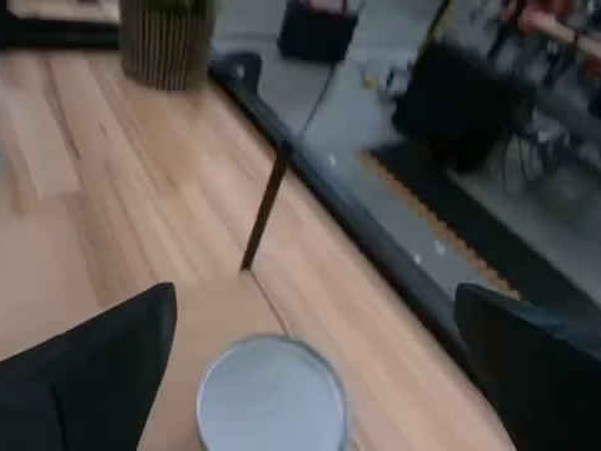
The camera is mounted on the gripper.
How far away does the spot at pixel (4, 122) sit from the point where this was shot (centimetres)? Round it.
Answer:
45 centimetres
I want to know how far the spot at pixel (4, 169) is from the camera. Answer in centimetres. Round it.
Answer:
40 centimetres
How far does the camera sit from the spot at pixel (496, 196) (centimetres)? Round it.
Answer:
246 centimetres
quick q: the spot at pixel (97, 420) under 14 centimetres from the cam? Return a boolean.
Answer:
true
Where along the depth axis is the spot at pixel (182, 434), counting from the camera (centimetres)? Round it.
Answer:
24 centimetres
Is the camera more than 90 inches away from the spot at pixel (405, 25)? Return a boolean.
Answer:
true
